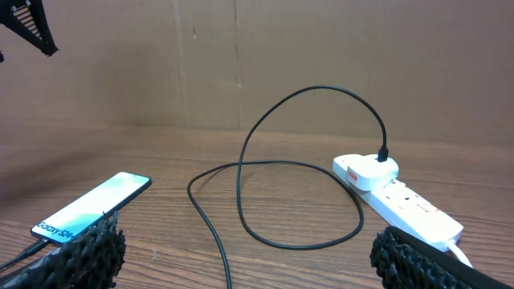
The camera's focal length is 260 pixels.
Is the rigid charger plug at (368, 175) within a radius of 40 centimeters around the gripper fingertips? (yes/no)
yes

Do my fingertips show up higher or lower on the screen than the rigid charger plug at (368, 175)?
lower

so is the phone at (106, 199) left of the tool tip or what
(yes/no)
yes

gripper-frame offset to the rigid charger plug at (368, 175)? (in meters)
0.158 meters to the right; 0.121 meters down; 0.243 meters forward

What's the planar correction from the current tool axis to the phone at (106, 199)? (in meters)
0.231 meters to the left; 0.174 meters down

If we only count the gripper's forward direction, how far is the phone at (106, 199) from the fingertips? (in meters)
approx. 0.255 meters

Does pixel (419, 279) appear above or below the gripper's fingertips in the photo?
below

